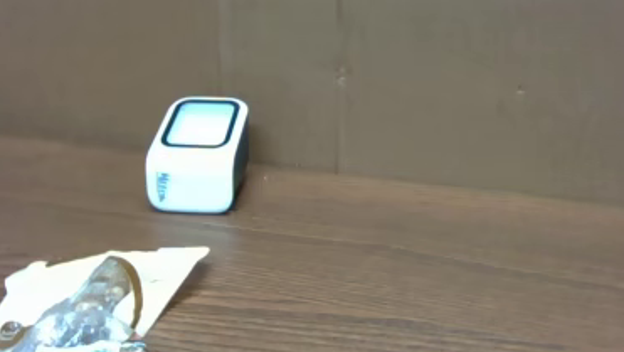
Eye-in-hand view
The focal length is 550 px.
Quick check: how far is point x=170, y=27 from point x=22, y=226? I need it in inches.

11.1 in

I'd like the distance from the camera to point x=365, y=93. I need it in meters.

0.619 m

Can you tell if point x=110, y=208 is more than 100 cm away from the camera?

no

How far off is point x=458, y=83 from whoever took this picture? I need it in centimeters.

58.4 cm

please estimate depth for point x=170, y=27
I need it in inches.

26.0 in

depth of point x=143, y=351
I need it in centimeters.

32.6 cm

